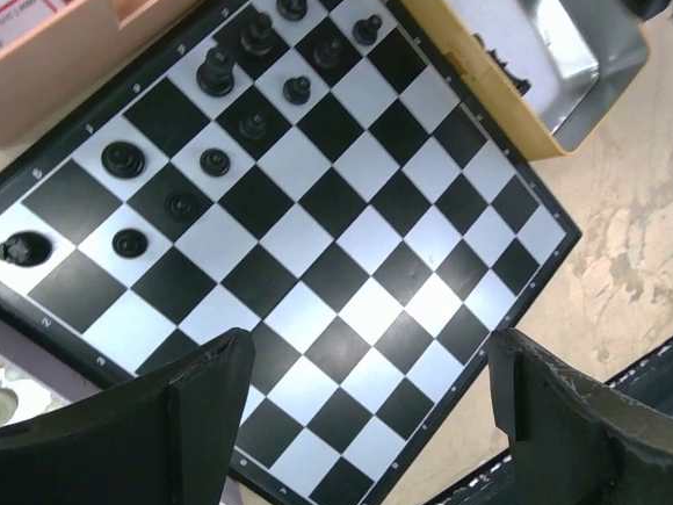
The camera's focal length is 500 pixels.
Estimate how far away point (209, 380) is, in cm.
11.2
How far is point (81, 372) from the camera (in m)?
0.25
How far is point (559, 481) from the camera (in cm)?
9.4
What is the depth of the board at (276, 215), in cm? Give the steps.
Actual size ≈ 28.0 cm
Edges: (105, 86), (480, 368)
Apparent size = √((480 − 105)² + (368 − 86)²) = 469 px
Depth = focal length × actual size ÷ apparent size = 500 × 28.0 ÷ 469 = 29.9 cm
